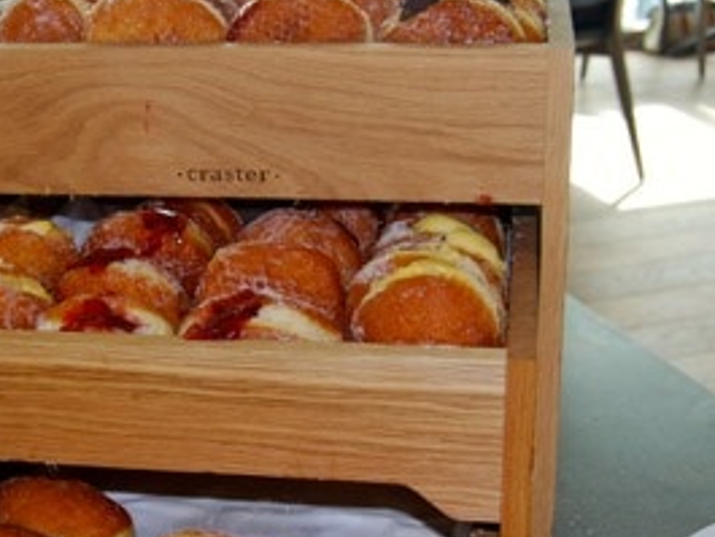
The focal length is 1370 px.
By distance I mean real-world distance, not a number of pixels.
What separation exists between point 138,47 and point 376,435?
1.04 feet

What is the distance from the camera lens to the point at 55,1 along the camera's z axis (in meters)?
1.01

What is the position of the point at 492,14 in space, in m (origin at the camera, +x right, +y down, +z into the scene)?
(0.09, -0.17, 0.96)

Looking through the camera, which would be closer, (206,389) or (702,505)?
(206,389)

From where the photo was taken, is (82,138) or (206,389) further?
(82,138)

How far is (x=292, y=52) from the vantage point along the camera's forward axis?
0.90 metres

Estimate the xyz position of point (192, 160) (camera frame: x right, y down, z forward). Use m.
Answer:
(-0.11, -0.07, 0.93)

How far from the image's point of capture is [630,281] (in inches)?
149

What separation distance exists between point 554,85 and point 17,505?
46 centimetres

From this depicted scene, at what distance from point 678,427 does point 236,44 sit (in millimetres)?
583

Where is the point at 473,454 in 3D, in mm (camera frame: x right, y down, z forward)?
(65, 105, 773)

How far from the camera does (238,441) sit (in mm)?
792

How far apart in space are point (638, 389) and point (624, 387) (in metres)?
0.01

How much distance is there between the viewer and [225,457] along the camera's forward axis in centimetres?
80

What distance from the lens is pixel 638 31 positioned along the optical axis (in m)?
6.85

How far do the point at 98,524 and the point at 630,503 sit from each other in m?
0.45

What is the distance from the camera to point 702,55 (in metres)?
6.26

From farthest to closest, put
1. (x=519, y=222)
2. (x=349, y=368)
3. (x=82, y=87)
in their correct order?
(x=519, y=222) → (x=82, y=87) → (x=349, y=368)

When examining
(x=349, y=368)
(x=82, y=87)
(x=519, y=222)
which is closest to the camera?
(x=349, y=368)

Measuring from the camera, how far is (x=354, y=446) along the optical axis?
78 cm

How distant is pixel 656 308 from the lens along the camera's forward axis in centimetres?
361

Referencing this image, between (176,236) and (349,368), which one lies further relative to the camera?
(176,236)

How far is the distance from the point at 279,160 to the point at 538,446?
0.93 feet
